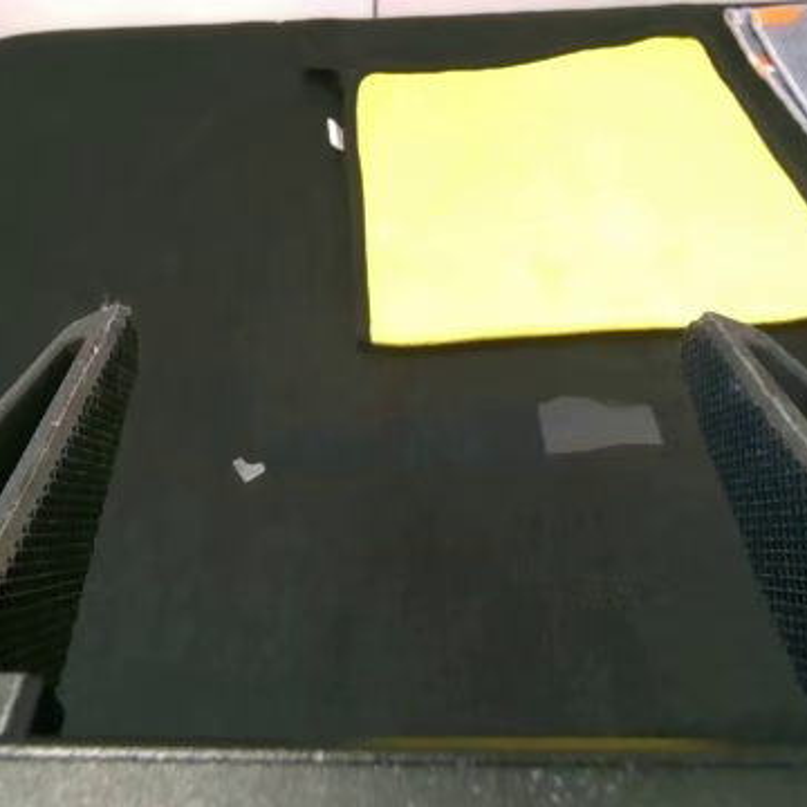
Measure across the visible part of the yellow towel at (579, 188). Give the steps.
Physical size ≈ 28.2 cm
Endpoints: (363, 203), (786, 175)
Apparent size = sqrt((786 - 363)^2 + (203 - 175)^2) = 424 px
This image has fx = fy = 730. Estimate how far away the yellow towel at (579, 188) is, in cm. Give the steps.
Distance = focal length * physical size / apparent size = 730 * 28.2 / 424 = 48.6 cm
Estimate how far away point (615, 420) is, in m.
0.365
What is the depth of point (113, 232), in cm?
48.2
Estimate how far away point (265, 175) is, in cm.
51.2
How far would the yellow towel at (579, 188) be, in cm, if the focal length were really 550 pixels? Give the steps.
Distance = focal length * physical size / apparent size = 550 * 28.2 / 424 = 36.6 cm
